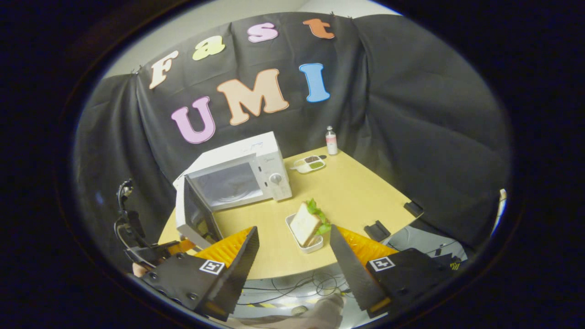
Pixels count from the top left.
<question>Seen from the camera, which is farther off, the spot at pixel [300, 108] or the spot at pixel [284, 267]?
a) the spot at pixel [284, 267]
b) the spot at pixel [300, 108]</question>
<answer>b</answer>
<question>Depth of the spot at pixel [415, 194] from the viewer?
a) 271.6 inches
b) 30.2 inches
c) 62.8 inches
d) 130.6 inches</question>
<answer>b</answer>
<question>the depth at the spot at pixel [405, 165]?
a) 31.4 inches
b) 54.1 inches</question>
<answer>a</answer>
